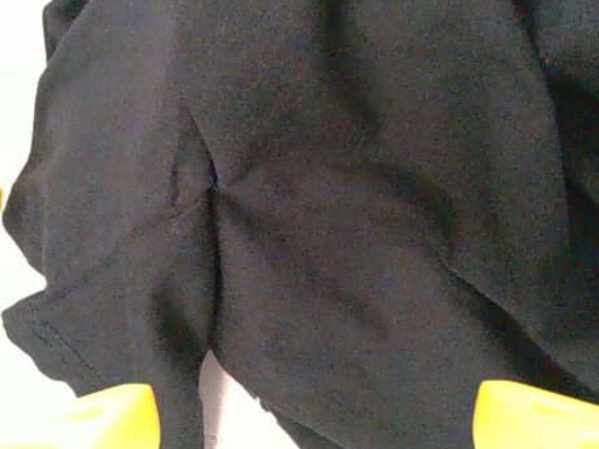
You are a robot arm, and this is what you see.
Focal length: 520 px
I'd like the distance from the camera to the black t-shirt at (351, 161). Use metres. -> ~0.170 metres.
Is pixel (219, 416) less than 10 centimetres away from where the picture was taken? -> No.
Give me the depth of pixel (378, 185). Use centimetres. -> ~17.1 centimetres.
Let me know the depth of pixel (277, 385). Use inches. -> ~7.0 inches.
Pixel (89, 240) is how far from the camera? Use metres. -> ~0.181 metres.
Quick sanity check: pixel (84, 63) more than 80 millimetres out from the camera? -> Yes.
